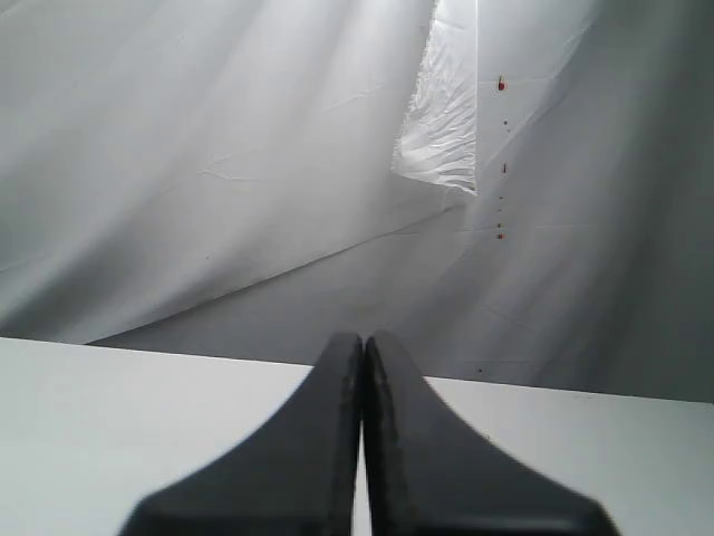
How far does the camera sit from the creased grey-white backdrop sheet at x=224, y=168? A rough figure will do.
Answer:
approx. 95 centimetres
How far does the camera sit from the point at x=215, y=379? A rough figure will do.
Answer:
approx. 69 centimetres
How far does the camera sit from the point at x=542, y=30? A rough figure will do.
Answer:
approx. 84 centimetres
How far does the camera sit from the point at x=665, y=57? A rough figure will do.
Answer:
approx. 82 centimetres
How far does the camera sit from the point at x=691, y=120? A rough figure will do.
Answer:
approx. 83 centimetres
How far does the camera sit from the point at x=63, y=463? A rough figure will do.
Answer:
approx. 51 centimetres
